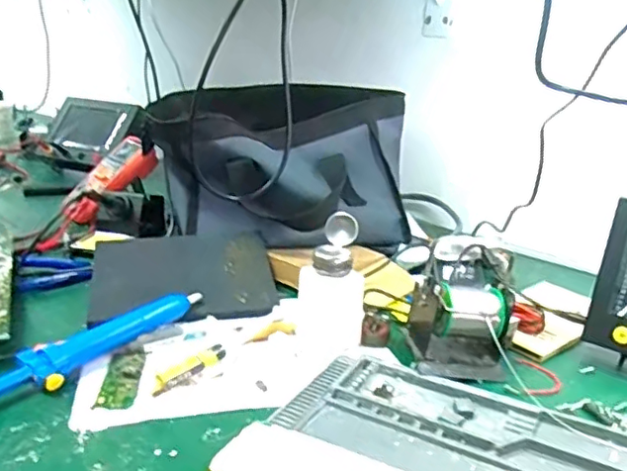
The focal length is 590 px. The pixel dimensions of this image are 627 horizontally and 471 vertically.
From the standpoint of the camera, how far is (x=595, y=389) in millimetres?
561

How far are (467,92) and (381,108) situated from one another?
22.9 centimetres

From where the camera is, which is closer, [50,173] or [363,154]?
[363,154]

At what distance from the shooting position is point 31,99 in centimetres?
209.6

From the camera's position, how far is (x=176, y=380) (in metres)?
0.530

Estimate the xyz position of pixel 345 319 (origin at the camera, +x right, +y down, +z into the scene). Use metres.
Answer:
(0.033, 0.086, 0.612)

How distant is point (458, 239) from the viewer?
0.785 meters

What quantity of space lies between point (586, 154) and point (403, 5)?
396 millimetres

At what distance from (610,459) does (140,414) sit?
38.0cm

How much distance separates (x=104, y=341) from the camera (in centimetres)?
56.7

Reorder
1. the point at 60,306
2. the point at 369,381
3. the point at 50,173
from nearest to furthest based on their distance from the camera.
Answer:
the point at 369,381, the point at 60,306, the point at 50,173

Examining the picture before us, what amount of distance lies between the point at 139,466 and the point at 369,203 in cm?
50.5

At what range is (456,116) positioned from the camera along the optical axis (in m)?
1.016

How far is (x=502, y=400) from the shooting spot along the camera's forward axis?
0.529 m

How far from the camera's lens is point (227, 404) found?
519mm

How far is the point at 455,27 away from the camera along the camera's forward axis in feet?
3.181

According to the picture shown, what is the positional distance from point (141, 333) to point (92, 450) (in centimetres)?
16.2

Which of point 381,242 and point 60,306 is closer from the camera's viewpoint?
point 60,306

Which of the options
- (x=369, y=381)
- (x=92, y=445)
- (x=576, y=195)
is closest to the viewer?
(x=92, y=445)

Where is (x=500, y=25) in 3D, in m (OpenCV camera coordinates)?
(0.298, -0.334, 0.940)

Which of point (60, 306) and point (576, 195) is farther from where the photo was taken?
point (576, 195)

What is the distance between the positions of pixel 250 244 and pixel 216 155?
12.5 cm

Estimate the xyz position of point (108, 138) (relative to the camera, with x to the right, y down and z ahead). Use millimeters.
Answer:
(-420, -199, 1210)
